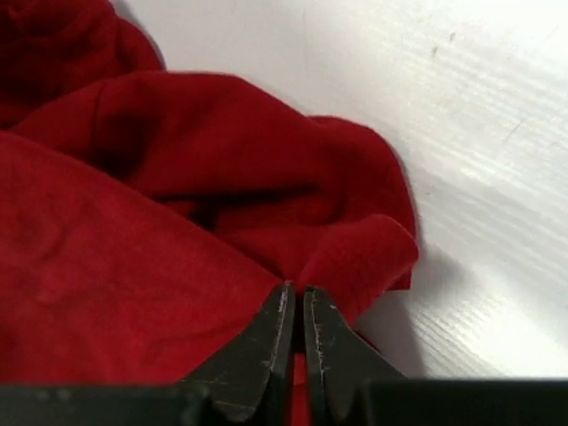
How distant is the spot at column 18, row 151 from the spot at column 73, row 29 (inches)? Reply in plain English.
Best guess: 3.6 inches.
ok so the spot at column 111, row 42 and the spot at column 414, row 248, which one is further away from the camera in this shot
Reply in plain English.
My answer is the spot at column 111, row 42.
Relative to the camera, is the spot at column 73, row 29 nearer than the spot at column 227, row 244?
no
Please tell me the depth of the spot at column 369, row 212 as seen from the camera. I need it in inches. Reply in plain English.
7.8 inches, roughly.
